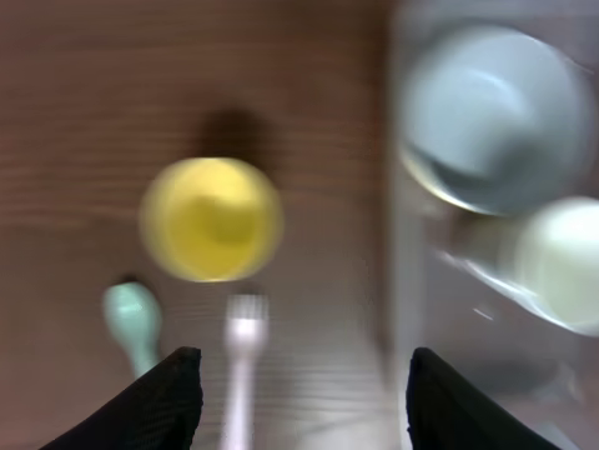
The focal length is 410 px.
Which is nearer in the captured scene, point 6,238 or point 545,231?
point 545,231

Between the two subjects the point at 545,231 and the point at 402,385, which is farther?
the point at 402,385

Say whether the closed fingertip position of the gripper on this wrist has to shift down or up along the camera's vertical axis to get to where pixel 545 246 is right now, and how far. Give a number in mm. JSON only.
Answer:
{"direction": "up", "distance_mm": 21}

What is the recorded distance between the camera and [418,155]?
1.035 ft

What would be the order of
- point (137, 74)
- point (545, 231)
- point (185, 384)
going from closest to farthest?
point (185, 384) < point (545, 231) < point (137, 74)

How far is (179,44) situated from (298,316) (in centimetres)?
24.7

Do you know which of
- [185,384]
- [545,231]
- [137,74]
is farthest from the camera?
[137,74]

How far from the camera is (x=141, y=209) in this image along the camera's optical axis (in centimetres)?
33.8

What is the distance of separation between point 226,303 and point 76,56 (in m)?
0.239

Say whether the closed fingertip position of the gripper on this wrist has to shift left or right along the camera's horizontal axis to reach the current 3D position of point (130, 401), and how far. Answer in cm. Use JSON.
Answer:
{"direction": "left", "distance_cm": 2.8}

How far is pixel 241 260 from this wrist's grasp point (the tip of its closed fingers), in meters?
0.169

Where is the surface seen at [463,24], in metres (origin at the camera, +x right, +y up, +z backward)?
(0.134, 0.163, -0.329)

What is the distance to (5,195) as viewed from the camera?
33.8 cm

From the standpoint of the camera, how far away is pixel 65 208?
338 millimetres

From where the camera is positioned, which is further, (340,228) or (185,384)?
(340,228)

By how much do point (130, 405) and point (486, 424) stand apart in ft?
0.189

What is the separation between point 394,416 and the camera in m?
0.348

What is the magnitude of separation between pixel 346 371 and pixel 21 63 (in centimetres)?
37.5

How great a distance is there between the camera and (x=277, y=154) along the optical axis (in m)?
0.336

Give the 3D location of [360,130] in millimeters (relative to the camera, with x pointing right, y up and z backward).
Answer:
(50, 78, -334)

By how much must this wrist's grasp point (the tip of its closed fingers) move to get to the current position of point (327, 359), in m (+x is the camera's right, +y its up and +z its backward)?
(0.025, -0.081, -0.250)

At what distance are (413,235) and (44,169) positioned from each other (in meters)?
0.315

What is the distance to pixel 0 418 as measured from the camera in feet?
1.145

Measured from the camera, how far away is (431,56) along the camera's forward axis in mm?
329

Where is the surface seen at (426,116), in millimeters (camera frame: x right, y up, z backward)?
(96, 82, -308)

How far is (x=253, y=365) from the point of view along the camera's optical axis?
13.54 inches

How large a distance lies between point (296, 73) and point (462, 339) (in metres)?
0.263
